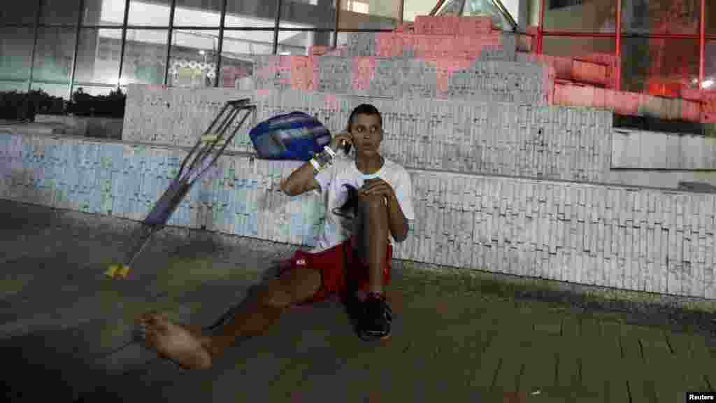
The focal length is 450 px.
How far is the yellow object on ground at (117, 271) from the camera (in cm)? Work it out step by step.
Endpoints: (105, 271), (129, 272)
Physical span ≈ 16.3 cm
Span in pixels = √((129 - 105)² + (272 - 271)²) = 24 px
Depth = focal length × physical span / span in pixels = 450 × 16.3 / 24 = 305.6 cm
